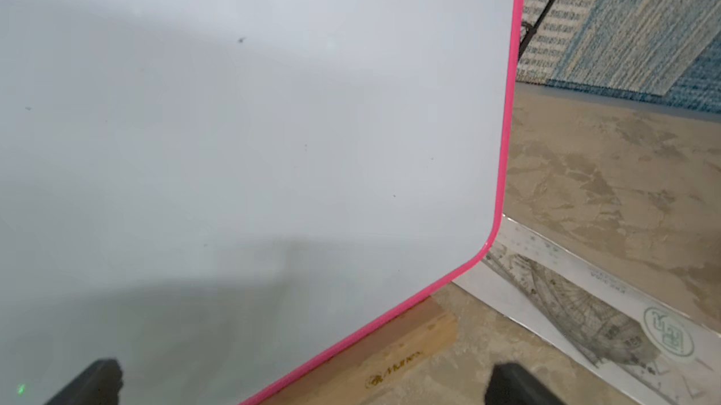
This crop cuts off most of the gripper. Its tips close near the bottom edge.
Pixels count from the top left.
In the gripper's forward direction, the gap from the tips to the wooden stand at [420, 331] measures 82 millimetres.
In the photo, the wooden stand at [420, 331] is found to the right of the gripper.
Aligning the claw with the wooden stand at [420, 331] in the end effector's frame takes 58 millimetres right and 78 millimetres down.
